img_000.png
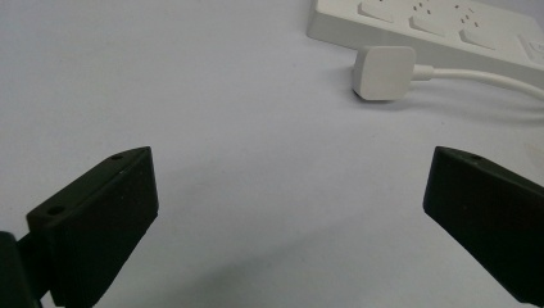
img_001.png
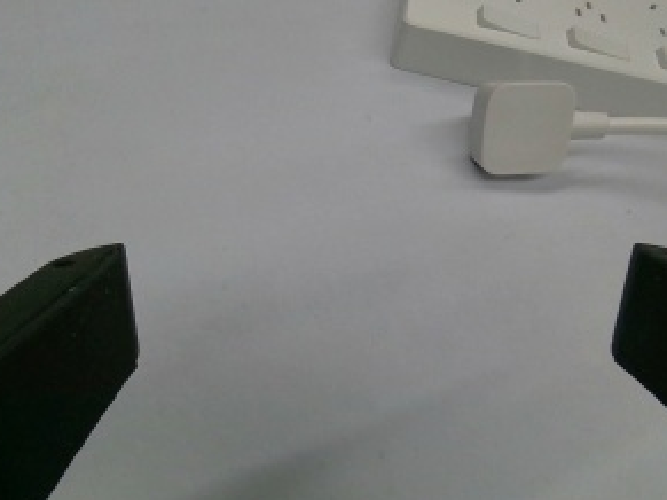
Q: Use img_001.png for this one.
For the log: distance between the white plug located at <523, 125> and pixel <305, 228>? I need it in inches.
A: 3.7
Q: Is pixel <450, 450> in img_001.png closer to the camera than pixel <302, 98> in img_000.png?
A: Yes
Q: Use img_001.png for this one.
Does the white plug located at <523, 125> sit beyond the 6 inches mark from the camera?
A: Yes
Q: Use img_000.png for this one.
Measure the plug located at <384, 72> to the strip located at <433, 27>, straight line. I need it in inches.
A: 3.3
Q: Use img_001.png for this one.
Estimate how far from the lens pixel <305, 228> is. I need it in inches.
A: 7.1
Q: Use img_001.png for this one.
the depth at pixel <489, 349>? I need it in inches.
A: 6.5
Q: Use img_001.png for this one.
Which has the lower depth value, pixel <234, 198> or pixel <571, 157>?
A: pixel <234, 198>
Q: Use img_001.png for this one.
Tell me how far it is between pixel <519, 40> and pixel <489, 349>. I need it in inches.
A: 5.8
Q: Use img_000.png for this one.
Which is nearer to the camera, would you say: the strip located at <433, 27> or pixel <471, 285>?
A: pixel <471, 285>
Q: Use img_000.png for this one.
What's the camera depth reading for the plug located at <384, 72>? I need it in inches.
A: 7.4
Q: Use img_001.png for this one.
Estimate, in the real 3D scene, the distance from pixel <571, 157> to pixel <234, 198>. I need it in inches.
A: 5.9
